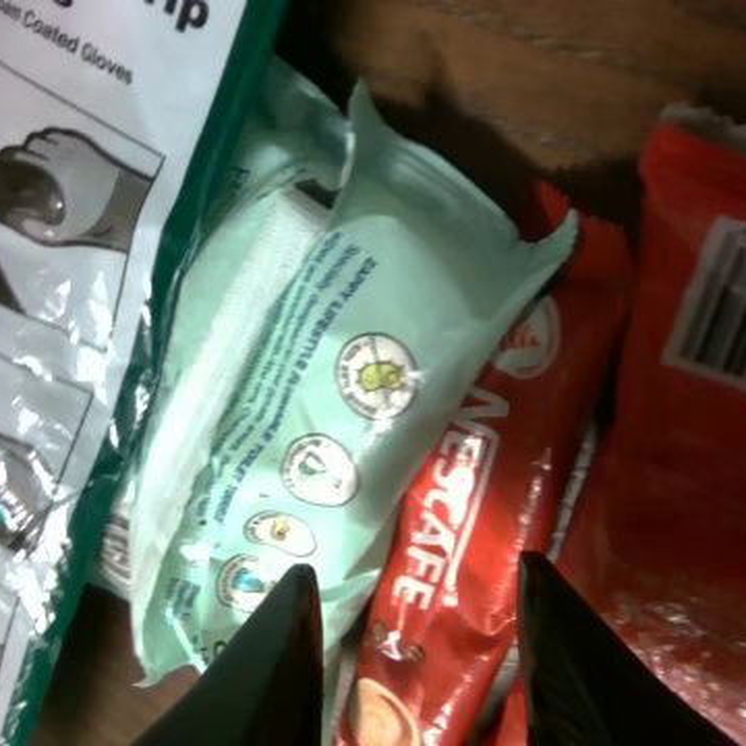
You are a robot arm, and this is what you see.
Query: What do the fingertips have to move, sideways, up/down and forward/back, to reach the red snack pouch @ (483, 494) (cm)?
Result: Right 1.3 centimeters / up 0.7 centimeters / forward 2.0 centimeters
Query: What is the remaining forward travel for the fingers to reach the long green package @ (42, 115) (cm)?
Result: 4.9 centimeters
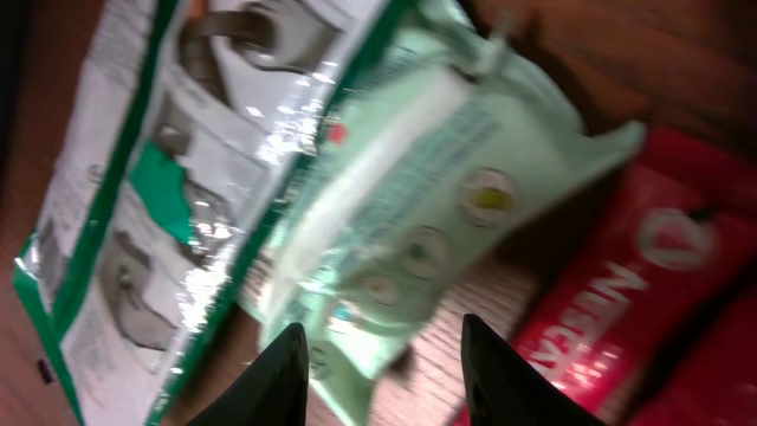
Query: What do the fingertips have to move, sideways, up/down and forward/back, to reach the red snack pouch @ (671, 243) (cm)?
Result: Right 7.0 centimeters / up 2.7 centimeters / forward 0.7 centimeters
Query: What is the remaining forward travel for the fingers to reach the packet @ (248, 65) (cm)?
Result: 3.9 centimeters
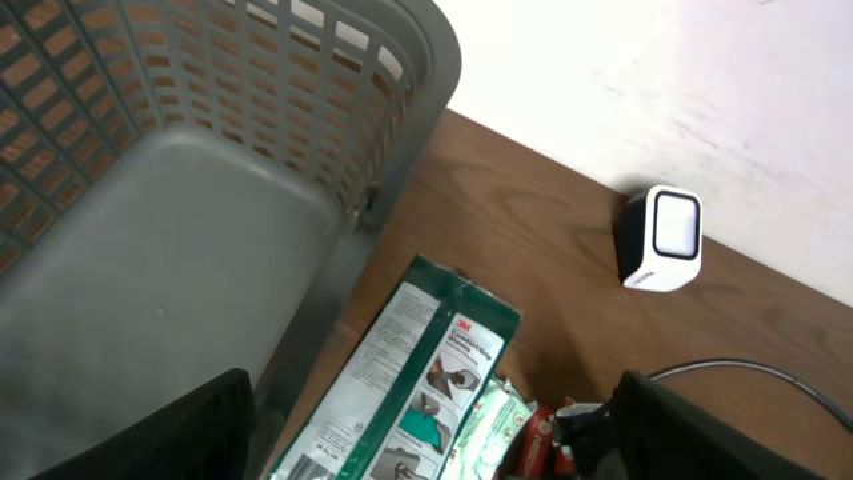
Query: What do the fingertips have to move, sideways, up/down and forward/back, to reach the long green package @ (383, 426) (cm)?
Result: Left 4.4 centimeters / down 26.2 centimeters / forward 21.7 centimeters
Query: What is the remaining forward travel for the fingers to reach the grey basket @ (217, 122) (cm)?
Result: 37.1 centimeters
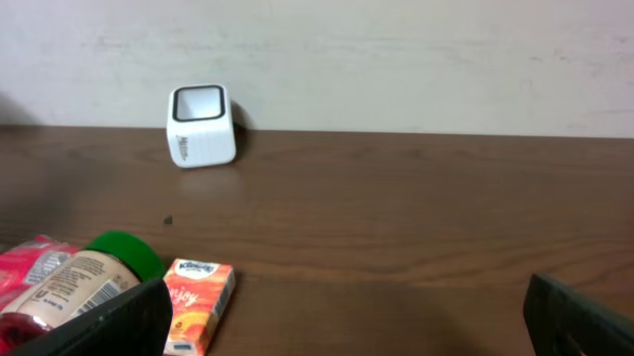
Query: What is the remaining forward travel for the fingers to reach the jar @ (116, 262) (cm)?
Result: 13.3 centimeters
